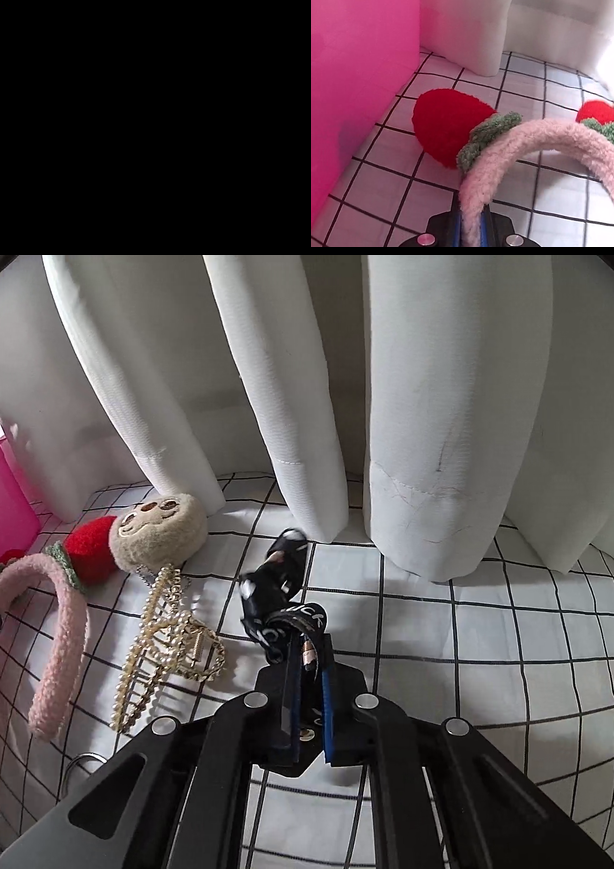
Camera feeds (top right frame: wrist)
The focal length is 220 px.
Q: Is pixel column 596, row 241 out past 0.2 m from the camera?
Options: Yes | No
A: No
Q: Is pixel column 502, row 80 out past 0.3 m from the camera?
Options: No | Yes
A: No
Q: Is pixel column 588, row 45 out past 0.43 m from the camera?
Options: Yes | No
A: No
Q: Is pixel column 530, row 61 out past 0.6 m from the camera?
Options: No | Yes
A: No
Q: Is pixel column 577, row 81 out past 0.4 m from the camera?
Options: Yes | No
A: No
Q: Is pixel column 380, row 169 out past 0.4 m from the camera?
Options: No | Yes
A: No
Q: Pixel column 577, row 81 is how far from pixel column 588, row 45?
Options: 0.046 m | 0.084 m
A: 0.046 m
Q: Let me know the depth of pixel column 559, row 11.
Options: 0.190 m | 0.852 m | 0.313 m | 0.516 m
A: 0.190 m
